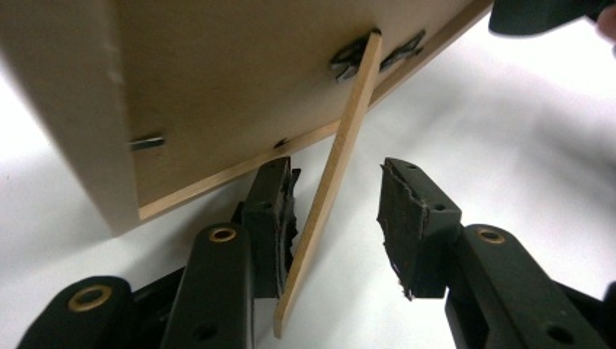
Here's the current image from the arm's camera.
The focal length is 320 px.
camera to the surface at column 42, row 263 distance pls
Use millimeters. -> Approx. 100 mm.
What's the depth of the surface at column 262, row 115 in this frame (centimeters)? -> Approx. 10.1 cm.
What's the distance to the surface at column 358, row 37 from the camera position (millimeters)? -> Approx. 90 mm.
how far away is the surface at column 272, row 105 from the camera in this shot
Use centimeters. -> Approx. 9.8 cm.
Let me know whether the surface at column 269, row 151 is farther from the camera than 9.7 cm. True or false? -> True.
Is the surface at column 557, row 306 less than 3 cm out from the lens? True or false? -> False.
